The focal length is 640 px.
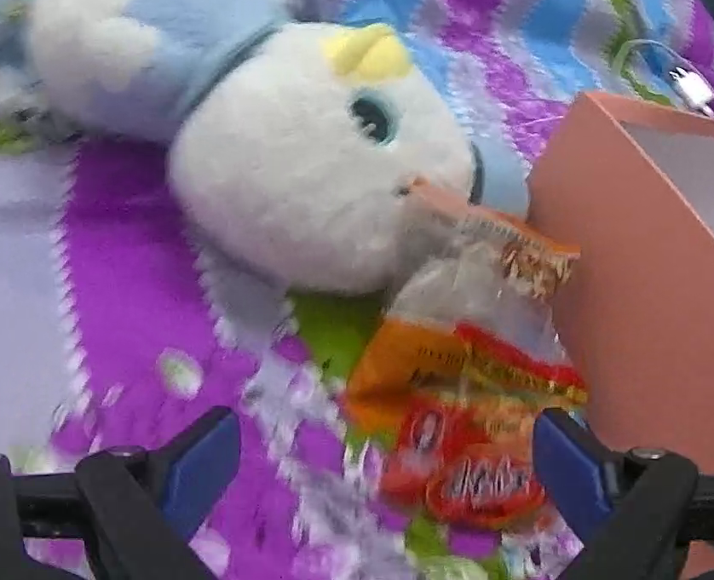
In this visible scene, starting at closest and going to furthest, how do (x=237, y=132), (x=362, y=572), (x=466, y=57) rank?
(x=362, y=572), (x=237, y=132), (x=466, y=57)

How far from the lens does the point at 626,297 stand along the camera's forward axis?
27.9 centimetres

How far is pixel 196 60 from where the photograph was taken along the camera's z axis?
24.9 cm

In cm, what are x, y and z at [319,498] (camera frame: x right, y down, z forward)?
(-1.5, 7.9, 23.4)

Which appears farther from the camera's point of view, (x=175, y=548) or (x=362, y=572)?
(x=362, y=572)

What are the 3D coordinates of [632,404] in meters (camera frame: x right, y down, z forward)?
(0.129, 0.055, 0.278)

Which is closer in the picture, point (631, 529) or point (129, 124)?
point (631, 529)

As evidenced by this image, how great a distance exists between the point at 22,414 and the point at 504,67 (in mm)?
486

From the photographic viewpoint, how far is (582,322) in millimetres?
307

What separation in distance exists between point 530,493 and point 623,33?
24.96 inches

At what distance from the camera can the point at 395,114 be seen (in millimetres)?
253

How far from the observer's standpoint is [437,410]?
0.806ft

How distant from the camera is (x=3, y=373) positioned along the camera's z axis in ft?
0.713

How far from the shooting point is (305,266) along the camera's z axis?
26.1 centimetres

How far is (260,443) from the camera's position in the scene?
0.241 m

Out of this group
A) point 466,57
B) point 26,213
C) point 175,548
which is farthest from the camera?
point 466,57

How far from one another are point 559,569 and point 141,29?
0.957 ft

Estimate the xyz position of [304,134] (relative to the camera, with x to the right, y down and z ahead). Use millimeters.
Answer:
(-20, -59, 240)

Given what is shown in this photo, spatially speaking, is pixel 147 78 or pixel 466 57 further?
pixel 466 57

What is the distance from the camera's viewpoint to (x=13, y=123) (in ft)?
0.970

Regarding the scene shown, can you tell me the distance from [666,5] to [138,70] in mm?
757

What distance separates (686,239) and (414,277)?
0.120 meters

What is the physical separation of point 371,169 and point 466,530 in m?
0.152
